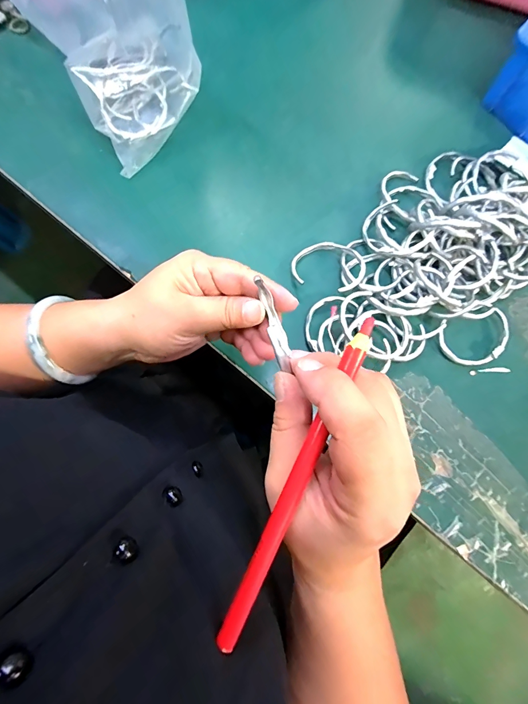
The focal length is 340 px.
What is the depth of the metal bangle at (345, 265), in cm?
32.2
